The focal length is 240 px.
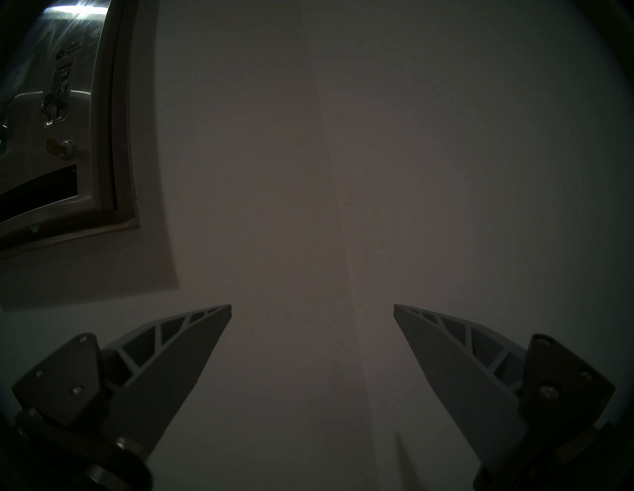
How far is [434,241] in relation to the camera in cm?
26.5

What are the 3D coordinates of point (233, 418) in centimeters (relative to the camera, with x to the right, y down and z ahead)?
(-10.6, 23.5, 29.4)

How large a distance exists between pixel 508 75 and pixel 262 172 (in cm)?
30.0

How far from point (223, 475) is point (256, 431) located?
102mm

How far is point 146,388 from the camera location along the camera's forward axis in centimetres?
5.7

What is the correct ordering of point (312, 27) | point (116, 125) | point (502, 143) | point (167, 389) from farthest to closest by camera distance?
point (312, 27) > point (116, 125) > point (502, 143) > point (167, 389)

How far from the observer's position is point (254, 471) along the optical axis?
0.30 metres

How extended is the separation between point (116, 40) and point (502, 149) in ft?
1.63

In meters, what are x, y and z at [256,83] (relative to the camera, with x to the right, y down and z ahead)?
(-0.074, -0.210, 0.296)

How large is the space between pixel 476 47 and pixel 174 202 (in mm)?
388

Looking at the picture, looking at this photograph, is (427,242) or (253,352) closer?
(427,242)

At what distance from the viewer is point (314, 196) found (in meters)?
0.32

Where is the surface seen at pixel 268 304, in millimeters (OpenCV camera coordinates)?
(-56, 77, 304)

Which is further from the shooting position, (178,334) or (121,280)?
(121,280)

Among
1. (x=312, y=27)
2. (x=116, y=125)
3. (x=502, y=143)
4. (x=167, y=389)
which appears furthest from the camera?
(x=312, y=27)

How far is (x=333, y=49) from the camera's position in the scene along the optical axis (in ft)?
0.96

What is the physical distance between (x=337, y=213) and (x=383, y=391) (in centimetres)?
24.6

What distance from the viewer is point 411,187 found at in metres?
0.27

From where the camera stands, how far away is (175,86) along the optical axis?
27.4 cm

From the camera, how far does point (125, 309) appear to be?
26.8cm

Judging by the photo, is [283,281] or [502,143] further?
[283,281]

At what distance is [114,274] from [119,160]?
0.14m

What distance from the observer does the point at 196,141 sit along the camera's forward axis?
11.13 inches
